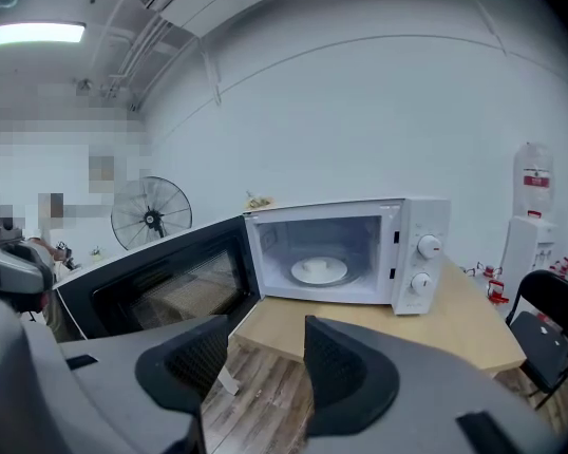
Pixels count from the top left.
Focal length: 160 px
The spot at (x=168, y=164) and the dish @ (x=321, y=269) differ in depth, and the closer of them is the dish @ (x=321, y=269).
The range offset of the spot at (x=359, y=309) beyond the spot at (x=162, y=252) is 14 cm.
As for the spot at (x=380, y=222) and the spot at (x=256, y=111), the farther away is the spot at (x=256, y=111).
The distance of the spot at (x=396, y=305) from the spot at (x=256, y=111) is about 147 cm.
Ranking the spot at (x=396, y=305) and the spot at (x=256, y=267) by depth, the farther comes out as the spot at (x=256, y=267).
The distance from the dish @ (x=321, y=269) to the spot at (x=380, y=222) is 20 cm.
